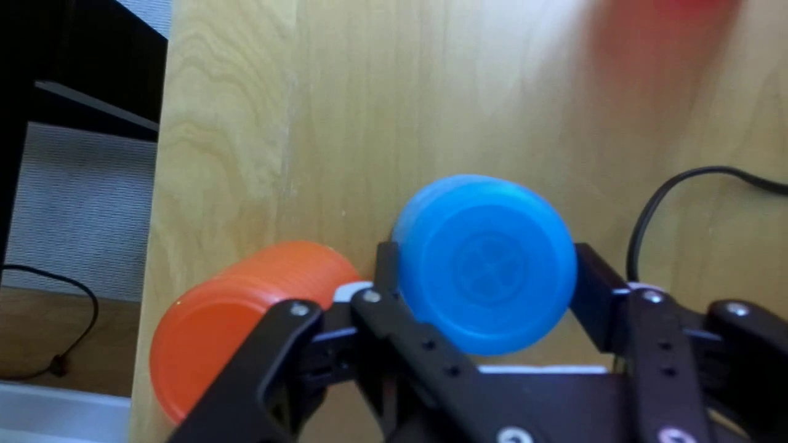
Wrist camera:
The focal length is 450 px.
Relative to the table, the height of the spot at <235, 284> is 3 in.
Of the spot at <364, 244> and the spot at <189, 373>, the spot at <364, 244> is lower.
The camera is 9 in above the table.
